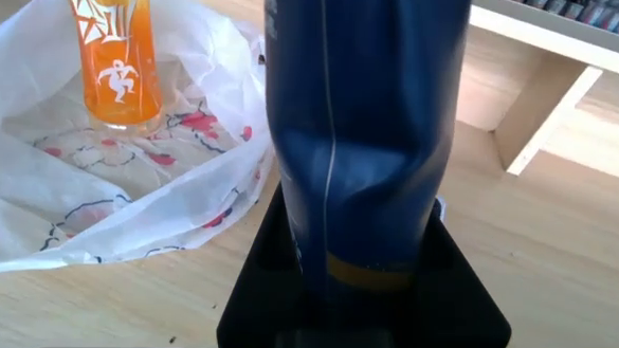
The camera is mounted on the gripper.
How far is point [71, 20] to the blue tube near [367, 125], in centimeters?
40.2
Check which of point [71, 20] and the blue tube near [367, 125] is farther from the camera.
point [71, 20]
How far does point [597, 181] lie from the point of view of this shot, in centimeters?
49.8
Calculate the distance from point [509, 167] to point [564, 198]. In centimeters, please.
8.1
